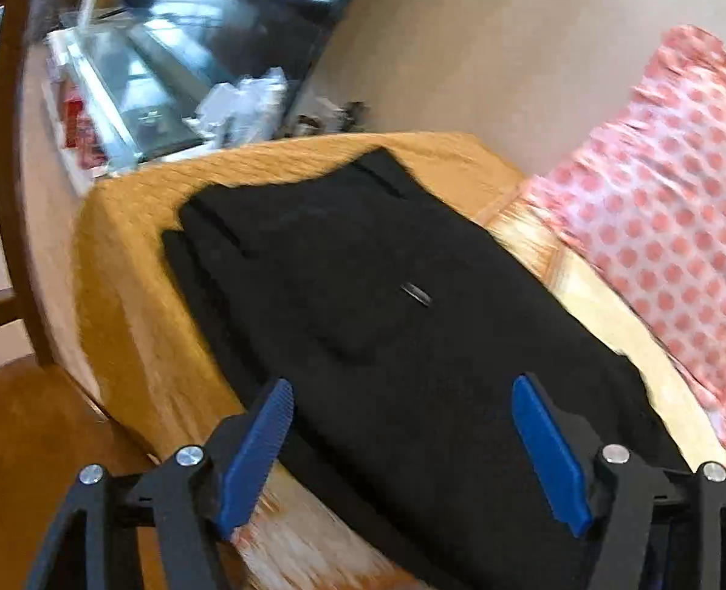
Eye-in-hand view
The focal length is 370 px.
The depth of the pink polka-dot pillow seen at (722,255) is 14 inches.
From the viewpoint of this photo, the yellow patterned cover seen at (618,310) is 16 inches away.
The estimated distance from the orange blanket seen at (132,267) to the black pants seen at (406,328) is 5 inches.
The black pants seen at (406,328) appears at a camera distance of 7 inches.
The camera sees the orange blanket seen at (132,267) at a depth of 6 inches.
